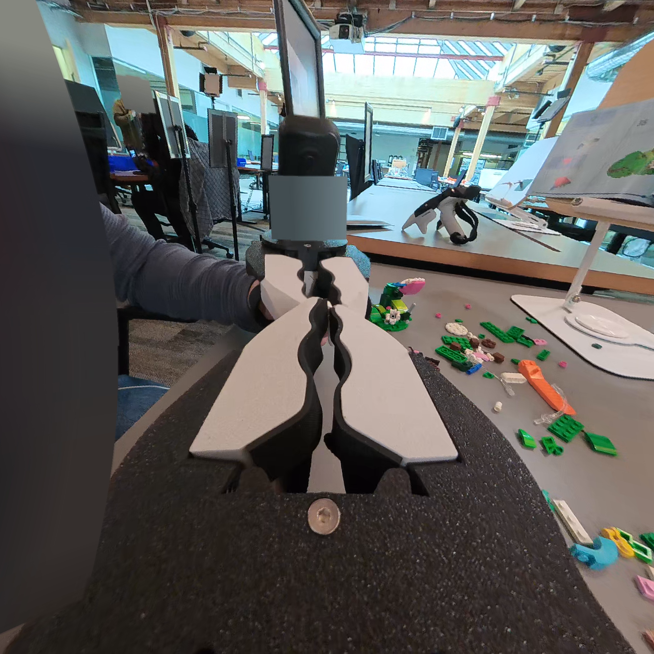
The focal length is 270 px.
Which has the lower depth value, the spot at pixel column 288, row 369 or the spot at pixel column 550, row 107?

spot at pixel column 288, row 369

If I'm looking through this camera, how far away is the spot at pixel column 352, row 40, in millimeters?

4264

Camera distance of the spot at pixel column 252, row 390, in millimeters?

79

Pick the farther one: the spot at pixel column 310, row 115 or the spot at pixel column 638, row 204.

spot at pixel column 310, row 115

Roughly how far is the spot at pixel column 550, row 107 from the spot at pixel column 288, row 369 in the actual scene, in millimeters?

4836

Quick check: how far is the spot at pixel column 286, row 304 from the spot at pixel column 352, row 40, in millimeters?

6061

Is the spot at pixel column 286, row 304 less than 70 mm out from the lens?

no

Using depth, how far is the spot at pixel column 252, row 390 from the spot at pixel column 638, row 204, in millimeters?

529

